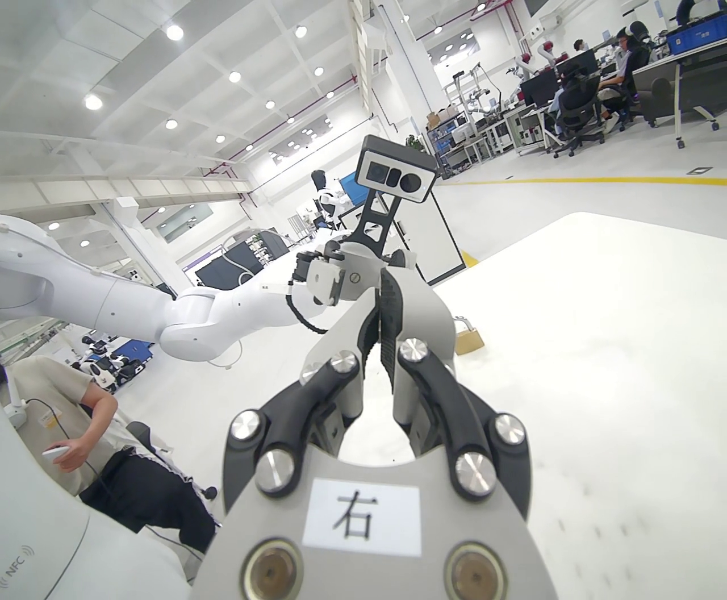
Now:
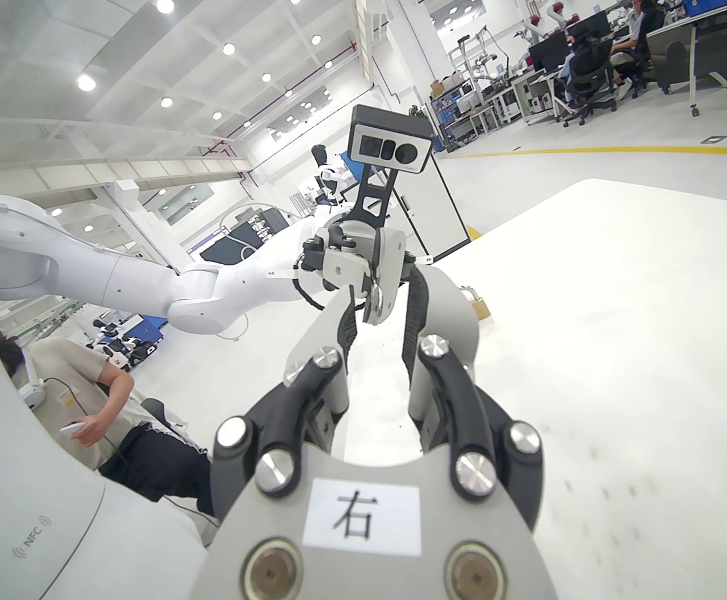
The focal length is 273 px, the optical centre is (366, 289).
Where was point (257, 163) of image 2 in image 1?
[257, 185]
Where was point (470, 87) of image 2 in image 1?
[464, 119]
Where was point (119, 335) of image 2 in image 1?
[108, 353]
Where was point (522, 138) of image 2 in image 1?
[514, 168]
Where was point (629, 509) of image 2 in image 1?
[622, 547]
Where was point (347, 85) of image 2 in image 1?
[347, 114]
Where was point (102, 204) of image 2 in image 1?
[100, 220]
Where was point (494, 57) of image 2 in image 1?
[487, 91]
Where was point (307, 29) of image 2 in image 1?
[310, 62]
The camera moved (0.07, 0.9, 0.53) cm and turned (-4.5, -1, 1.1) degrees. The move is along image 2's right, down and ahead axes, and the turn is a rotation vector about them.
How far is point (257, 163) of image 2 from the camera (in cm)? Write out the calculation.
Match in image 1: (257, 185)
Lens distortion: small
Corrected for the turn = (257, 185) rotated by (4.5, 1, -1.1) degrees = (257, 163)
Disparity in x = 257 - 257 = 0 px, too small to triangulate
Depth ≈ 614.5 cm
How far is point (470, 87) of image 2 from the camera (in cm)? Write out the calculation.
Match in image 1: (464, 119)
Lens distortion: too large to triangulate
Depth ≈ 489.1 cm
